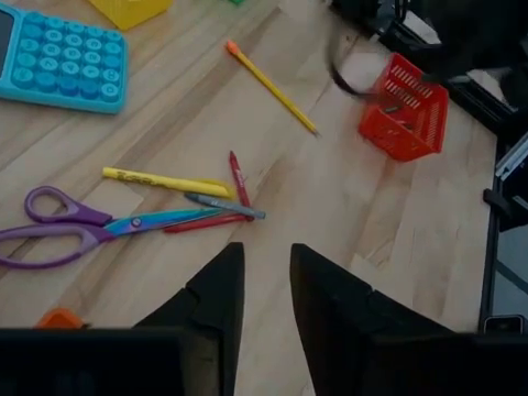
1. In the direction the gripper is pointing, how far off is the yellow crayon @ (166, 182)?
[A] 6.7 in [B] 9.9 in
[B] 9.9 in
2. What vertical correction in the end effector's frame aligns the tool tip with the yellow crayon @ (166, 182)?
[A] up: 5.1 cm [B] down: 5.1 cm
[B] down: 5.1 cm
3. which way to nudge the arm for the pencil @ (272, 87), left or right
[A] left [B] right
[B] right
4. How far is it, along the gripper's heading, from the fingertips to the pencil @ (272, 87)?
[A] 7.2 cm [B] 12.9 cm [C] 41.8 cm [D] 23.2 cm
[C] 41.8 cm
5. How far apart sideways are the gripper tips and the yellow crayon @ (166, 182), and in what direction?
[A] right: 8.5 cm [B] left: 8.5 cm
[B] left: 8.5 cm
